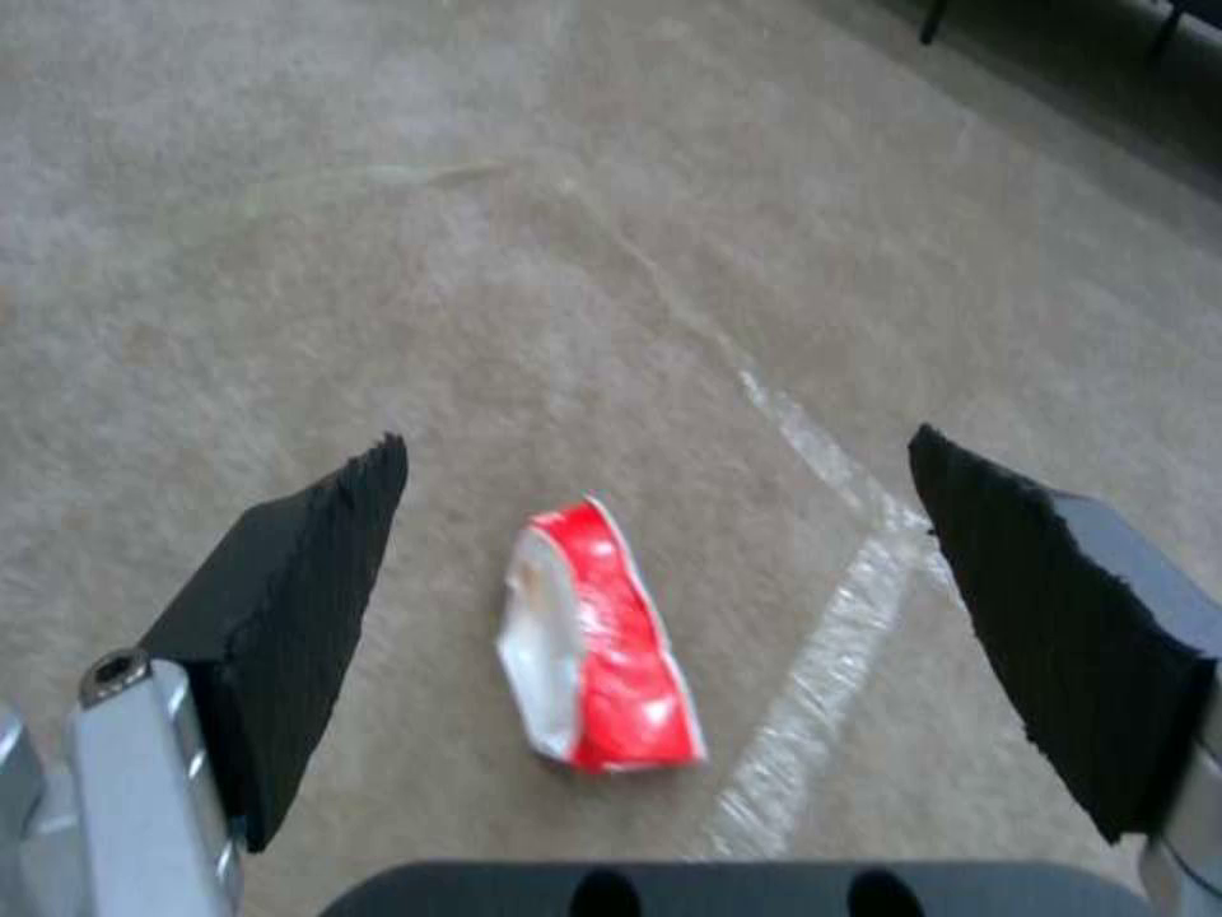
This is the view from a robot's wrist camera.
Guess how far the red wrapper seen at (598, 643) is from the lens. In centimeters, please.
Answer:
I'd say 35.7 centimeters.
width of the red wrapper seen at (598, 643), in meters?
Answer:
I'd say 0.104 meters.
